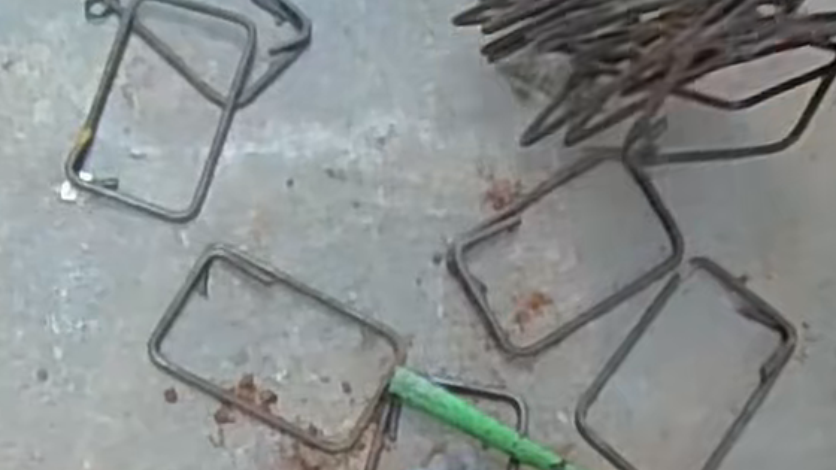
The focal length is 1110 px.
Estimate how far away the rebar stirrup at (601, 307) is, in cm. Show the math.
Opposite edges: (471, 309), (660, 191)
Actual size ≈ 11.4 cm
Size in the image = √((660 - 471)² + (309 - 191)²) = 223 px
Depth = focal length · actual size / size in the image = 1110 · 11.4 / 223 = 56.7 cm
